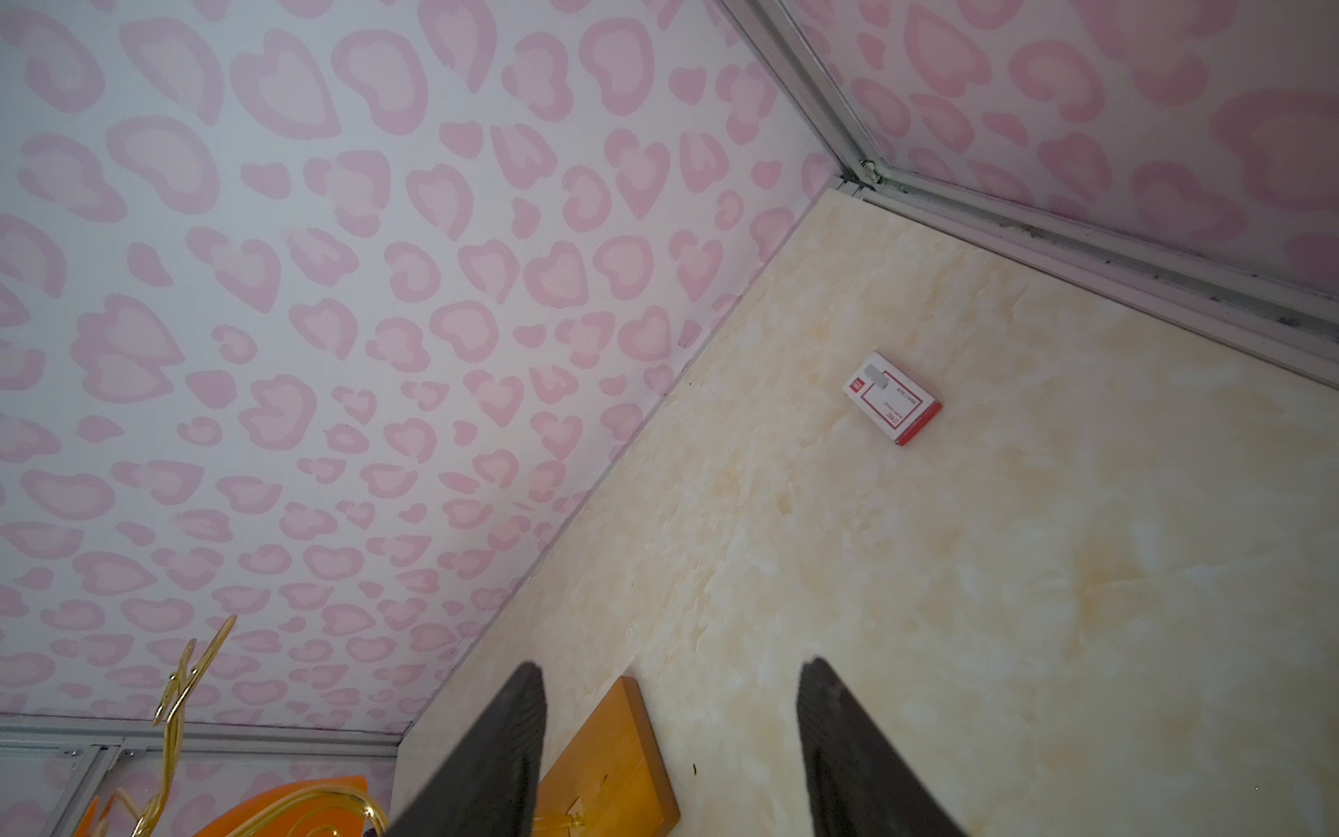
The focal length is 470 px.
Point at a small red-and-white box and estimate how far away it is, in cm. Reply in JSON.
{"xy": [890, 396], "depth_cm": 36.0}
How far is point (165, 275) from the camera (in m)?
0.440
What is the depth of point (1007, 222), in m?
0.410
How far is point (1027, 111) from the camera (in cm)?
31.7
